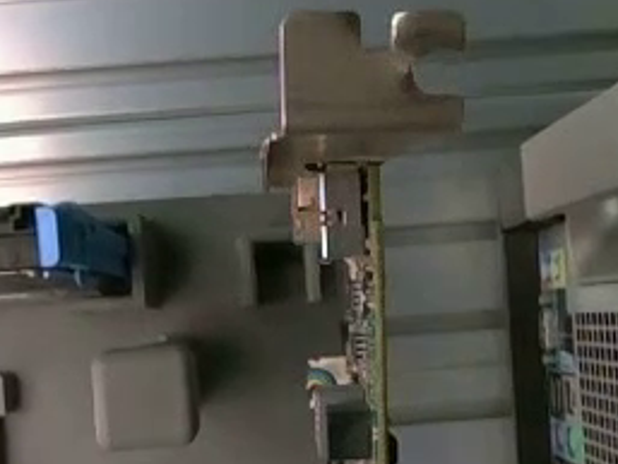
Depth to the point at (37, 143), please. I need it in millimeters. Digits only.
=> 418
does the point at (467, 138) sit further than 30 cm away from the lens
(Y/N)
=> Y.
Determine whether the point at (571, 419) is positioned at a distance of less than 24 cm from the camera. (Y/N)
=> N.
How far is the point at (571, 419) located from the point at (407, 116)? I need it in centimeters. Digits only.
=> 26.8
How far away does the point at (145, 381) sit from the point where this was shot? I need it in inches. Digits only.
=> 10.6
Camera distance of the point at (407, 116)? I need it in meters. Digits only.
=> 0.137
